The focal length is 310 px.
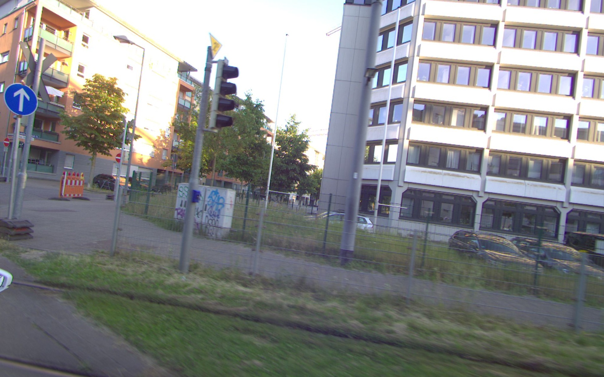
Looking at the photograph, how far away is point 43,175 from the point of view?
89.5 feet

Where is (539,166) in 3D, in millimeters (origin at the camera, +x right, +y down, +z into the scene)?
(17903, -2254, 23598)

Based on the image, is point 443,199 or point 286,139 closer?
point 443,199

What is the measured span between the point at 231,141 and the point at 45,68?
5.89m

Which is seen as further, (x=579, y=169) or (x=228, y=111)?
(x=579, y=169)

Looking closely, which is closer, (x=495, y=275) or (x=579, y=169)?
(x=495, y=275)

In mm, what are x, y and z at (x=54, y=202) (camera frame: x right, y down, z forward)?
(-10880, 242, 13600)

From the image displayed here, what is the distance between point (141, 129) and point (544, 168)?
3980 cm

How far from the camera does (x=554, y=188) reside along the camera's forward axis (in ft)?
75.3

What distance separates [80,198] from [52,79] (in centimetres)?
1771

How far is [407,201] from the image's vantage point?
24388 millimetres

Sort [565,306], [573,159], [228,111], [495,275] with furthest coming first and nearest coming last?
[573,159] → [495,275] → [565,306] → [228,111]

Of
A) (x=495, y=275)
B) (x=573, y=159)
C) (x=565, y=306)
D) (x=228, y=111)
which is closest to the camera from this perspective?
(x=228, y=111)

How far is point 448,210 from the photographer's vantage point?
27932mm

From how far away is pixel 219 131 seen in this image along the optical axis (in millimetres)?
5191

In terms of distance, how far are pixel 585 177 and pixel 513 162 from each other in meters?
4.75

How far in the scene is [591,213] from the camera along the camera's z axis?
23.0m

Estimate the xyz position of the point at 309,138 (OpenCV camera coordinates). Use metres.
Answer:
(0.56, -4.94, 27.15)

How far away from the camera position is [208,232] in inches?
359

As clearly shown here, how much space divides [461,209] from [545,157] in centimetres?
720

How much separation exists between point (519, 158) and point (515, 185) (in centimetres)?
213

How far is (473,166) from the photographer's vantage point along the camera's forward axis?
941 inches

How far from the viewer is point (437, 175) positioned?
77.3ft
